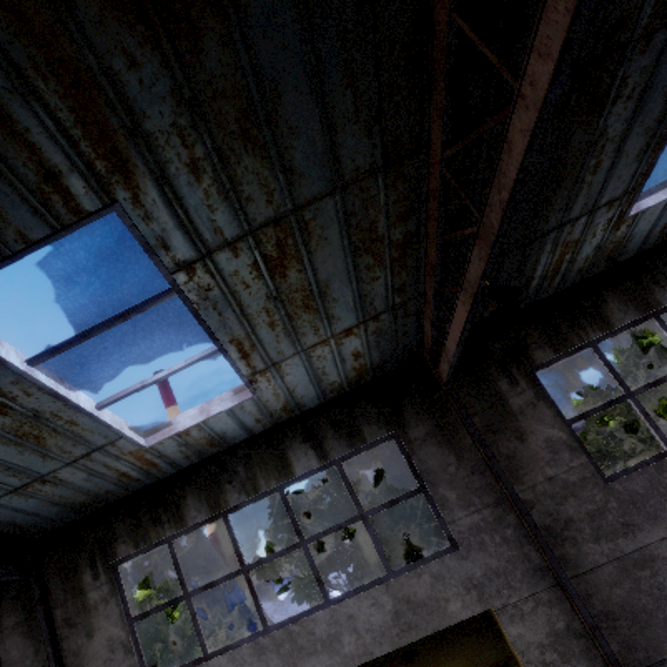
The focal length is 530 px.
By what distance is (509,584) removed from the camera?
831 cm

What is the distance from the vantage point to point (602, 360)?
9574 millimetres

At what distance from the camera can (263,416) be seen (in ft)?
29.6

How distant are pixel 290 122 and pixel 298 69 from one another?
44 centimetres

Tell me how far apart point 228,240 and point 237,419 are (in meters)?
4.19

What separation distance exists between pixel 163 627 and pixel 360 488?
1292cm

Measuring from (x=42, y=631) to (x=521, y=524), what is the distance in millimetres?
8120

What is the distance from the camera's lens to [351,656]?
8.04 meters

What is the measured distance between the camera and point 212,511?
9010mm

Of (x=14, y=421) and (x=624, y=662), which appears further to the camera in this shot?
(x=624, y=662)

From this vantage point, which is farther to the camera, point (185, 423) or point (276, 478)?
point (276, 478)

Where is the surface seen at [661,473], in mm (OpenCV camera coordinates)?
(4848, 2145, 8780)

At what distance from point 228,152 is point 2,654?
9.53 m

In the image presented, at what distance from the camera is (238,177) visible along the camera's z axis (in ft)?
15.4

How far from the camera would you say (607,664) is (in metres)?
7.85

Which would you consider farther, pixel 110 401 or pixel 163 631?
pixel 163 631

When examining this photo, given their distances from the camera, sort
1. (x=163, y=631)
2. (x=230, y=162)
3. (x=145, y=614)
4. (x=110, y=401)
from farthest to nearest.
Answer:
(x=163, y=631)
(x=145, y=614)
(x=110, y=401)
(x=230, y=162)

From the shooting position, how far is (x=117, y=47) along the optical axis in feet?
11.1

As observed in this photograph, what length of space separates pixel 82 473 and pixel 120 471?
0.68 meters

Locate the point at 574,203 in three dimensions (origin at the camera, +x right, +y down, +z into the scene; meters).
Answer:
(3.11, -1.70, 7.77)

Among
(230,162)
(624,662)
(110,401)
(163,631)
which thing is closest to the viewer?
(230,162)

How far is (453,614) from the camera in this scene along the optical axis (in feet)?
26.9

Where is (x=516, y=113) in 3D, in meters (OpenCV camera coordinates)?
(1.21, -1.49, 3.99)
